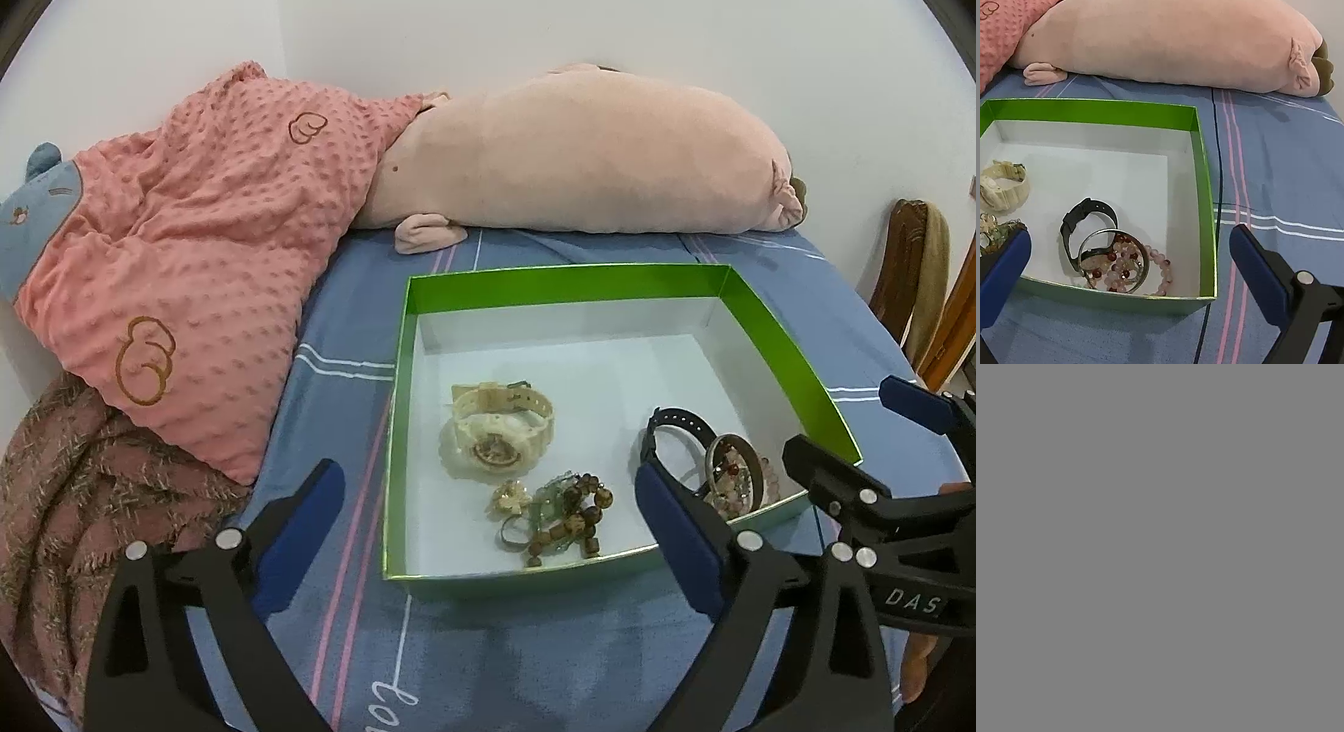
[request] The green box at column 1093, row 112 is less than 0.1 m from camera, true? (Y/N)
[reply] N.
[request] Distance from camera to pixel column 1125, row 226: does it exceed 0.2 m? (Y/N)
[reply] Y.
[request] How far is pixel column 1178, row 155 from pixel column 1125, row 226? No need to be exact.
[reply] Roughly 0.12 m.
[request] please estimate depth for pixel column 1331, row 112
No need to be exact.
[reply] Roughly 0.47 m.
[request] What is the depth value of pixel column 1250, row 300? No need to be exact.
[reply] Roughly 0.20 m.
